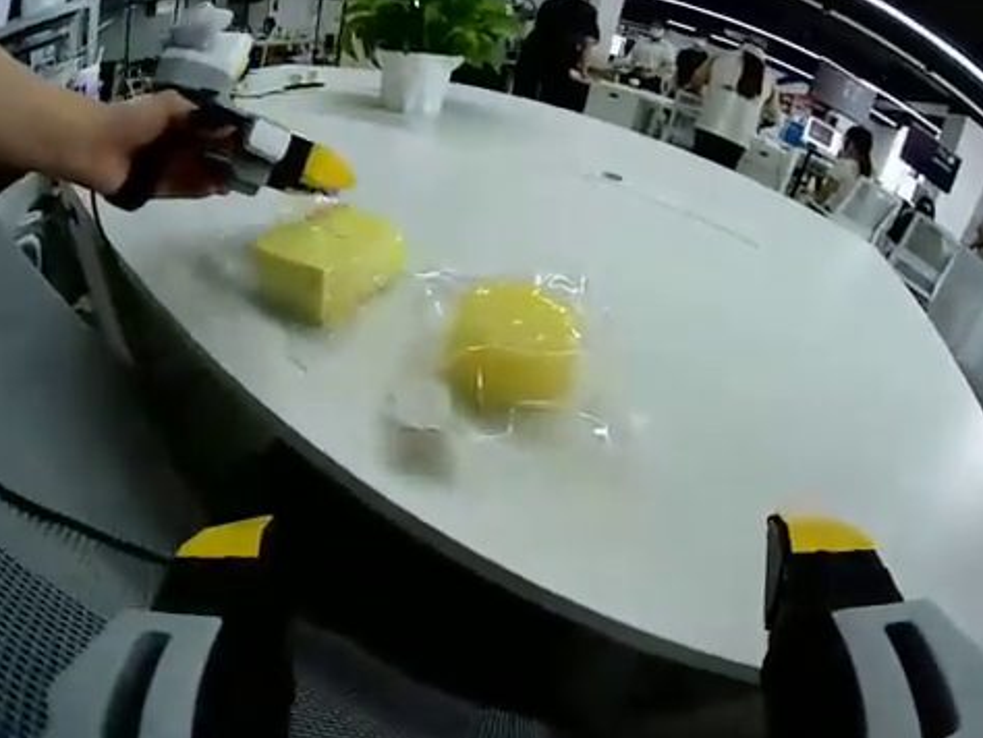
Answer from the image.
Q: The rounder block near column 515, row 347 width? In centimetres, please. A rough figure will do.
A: Approximately 7 centimetres.
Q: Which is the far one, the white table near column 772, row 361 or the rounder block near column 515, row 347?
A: The more distant is the white table.
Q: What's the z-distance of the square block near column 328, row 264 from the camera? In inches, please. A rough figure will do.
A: Depth: 10 inches.
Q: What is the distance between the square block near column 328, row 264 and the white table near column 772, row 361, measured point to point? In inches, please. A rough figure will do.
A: About 14 inches, straight-line.
